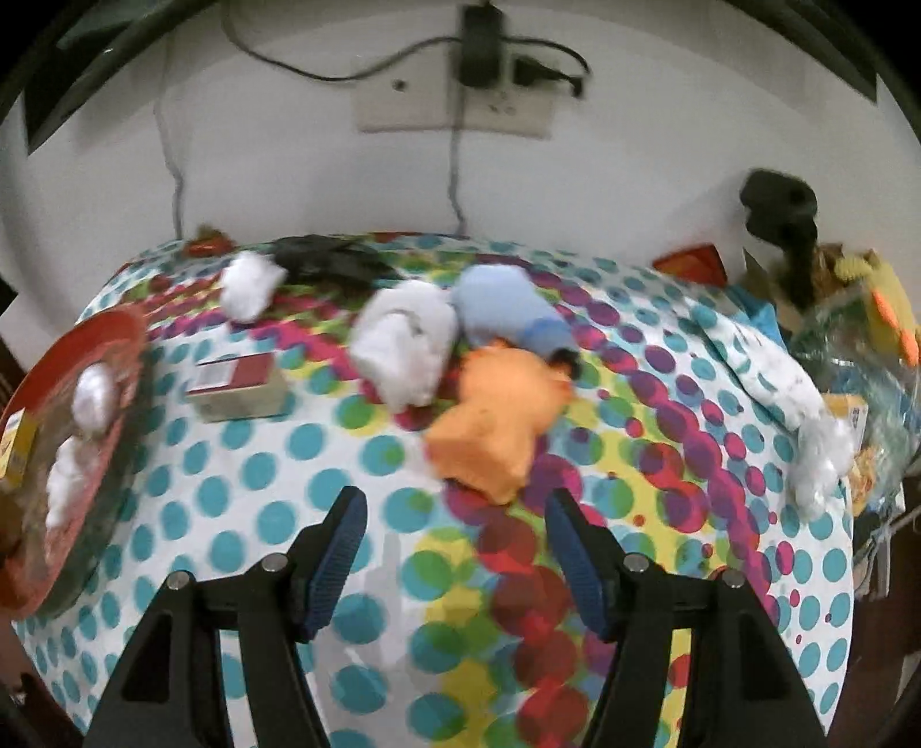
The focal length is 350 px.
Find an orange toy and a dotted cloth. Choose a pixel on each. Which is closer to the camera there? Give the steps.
Orange toy: pixel (513, 396), depth ~ 15.7 cm
Dotted cloth: pixel (459, 640), depth ~ 12.6 cm
Comparison: 12.6 < 15.7
Answer: dotted cloth
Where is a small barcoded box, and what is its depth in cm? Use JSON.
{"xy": [244, 385], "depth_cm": 17.5}
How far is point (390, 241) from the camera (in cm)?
32.1
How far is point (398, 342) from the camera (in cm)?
17.1
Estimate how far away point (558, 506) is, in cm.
10.2
